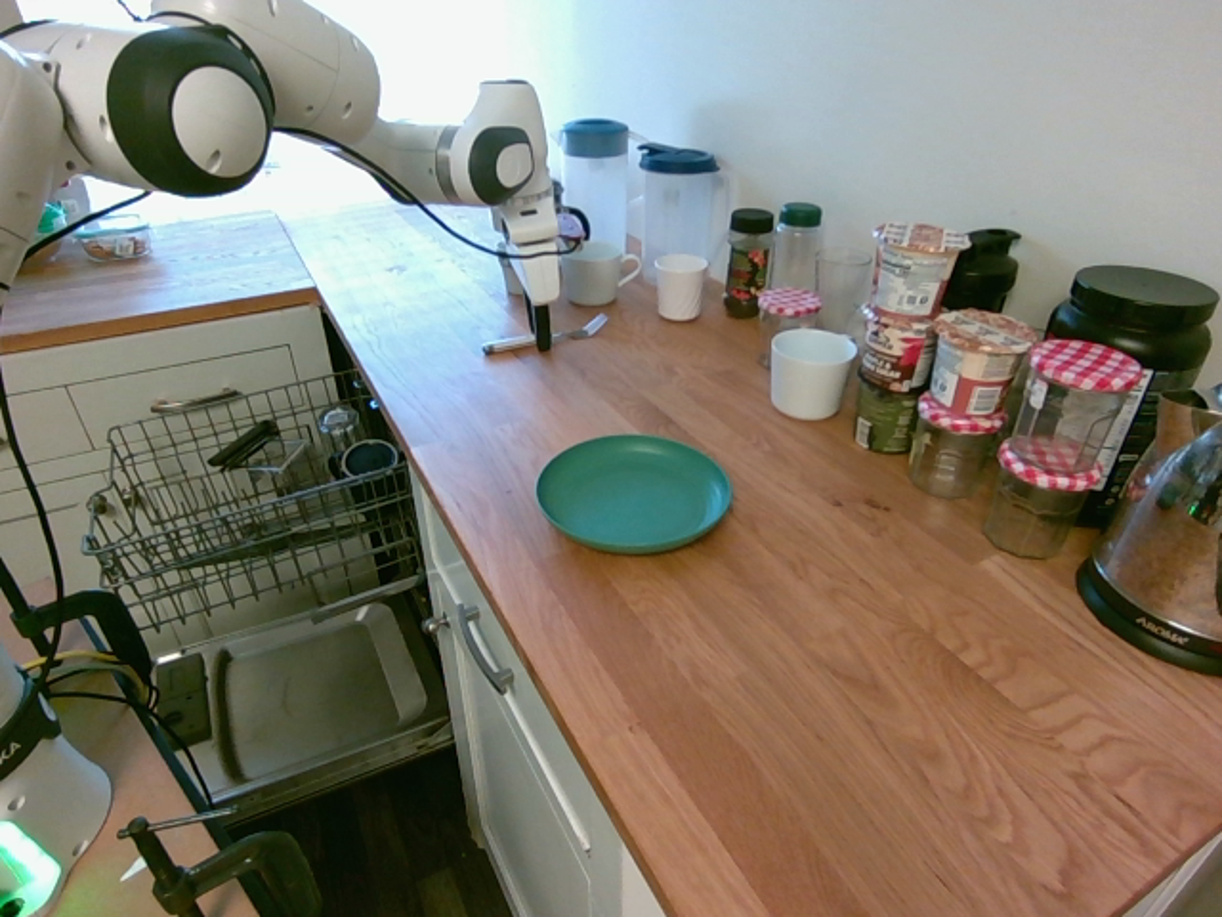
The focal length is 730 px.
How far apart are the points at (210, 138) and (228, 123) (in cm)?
1.6
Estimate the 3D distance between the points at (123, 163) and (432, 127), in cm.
41.6
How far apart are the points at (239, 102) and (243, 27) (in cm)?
9.5
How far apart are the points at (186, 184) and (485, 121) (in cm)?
41.6
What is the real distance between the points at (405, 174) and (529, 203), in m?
0.15
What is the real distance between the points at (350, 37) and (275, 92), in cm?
9.0
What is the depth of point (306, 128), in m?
0.63
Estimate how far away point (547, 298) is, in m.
0.94
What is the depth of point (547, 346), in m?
1.05
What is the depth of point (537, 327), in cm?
102.5
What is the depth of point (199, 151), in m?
0.48
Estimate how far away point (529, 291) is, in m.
0.93
